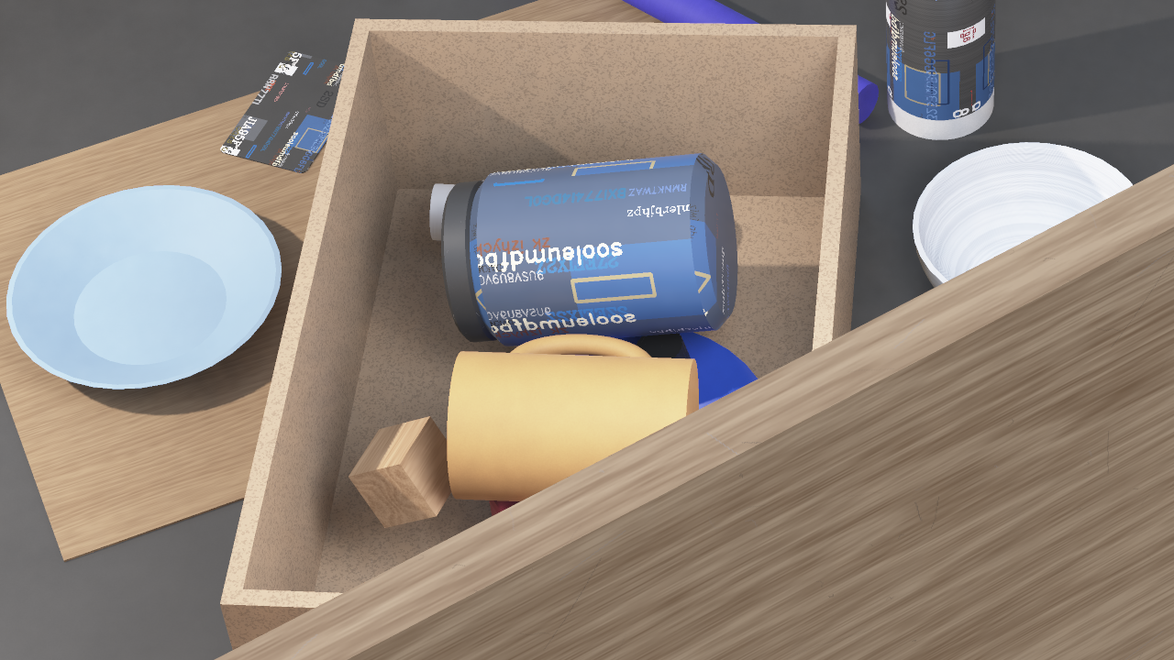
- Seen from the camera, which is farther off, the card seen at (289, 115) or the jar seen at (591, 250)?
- the card
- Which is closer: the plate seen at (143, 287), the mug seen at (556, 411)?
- the mug
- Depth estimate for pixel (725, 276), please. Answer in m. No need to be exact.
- about 1.6 m
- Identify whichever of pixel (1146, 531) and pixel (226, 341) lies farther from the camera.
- pixel (226, 341)
